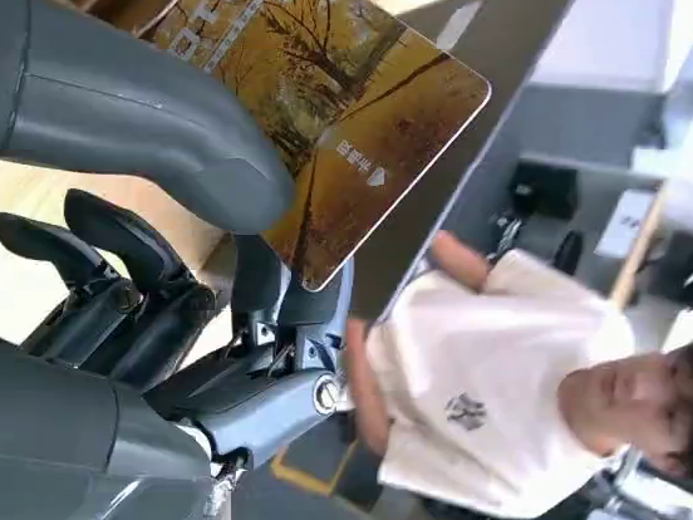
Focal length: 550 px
Measure the straight-line distance from the spot at pixel (678,187) to the spot at pixel (554,459). In feet, please.
=> About 7.9 ft
Measure the straight-line distance from the spot at pixel (568,260) to the spot at pixel (504,201). In feet, please.
=> About 1.7 ft
Measure the straight-line distance from the spot at pixel (257,515) to the spot at pixel (532,347). In feet, please.
=> About 5.3 ft
